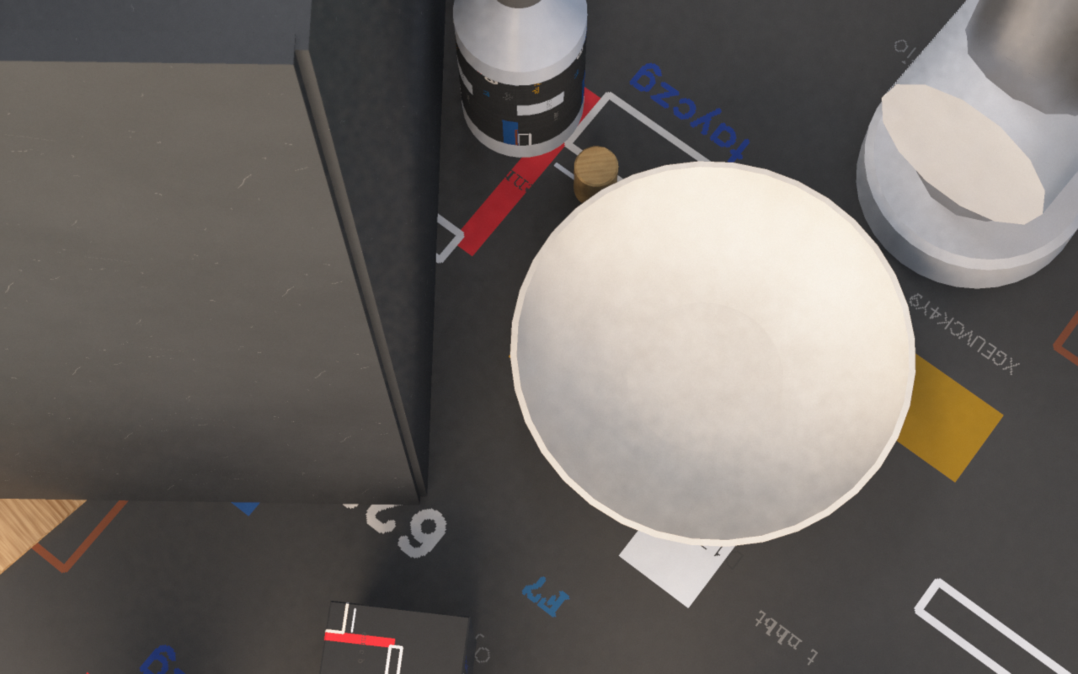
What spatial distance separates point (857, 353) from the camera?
0.929 m

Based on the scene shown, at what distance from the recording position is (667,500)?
2.987ft

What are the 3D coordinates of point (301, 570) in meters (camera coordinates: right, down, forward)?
(-0.116, 0.114, 0.916)

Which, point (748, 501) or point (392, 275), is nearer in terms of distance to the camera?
point (392, 275)

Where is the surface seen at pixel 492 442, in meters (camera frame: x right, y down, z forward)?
(-0.023, 0.053, 0.936)

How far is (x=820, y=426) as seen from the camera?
36.47 inches

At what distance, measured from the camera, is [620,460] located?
92.1 centimetres

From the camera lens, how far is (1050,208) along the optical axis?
0.936 metres

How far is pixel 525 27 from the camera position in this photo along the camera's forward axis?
87.6 centimetres

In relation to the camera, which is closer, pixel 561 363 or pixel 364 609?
pixel 364 609

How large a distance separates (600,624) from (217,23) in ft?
1.632

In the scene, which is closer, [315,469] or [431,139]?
[315,469]

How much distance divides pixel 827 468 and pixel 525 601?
0.525ft

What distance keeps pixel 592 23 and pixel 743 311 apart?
0.597 feet

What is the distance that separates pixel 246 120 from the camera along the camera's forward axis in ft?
1.643

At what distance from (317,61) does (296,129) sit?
0.025m

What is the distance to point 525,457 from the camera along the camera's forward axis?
933 mm

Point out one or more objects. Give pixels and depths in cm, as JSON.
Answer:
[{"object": "cylinder", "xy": [594, 172], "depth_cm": 95.0}]
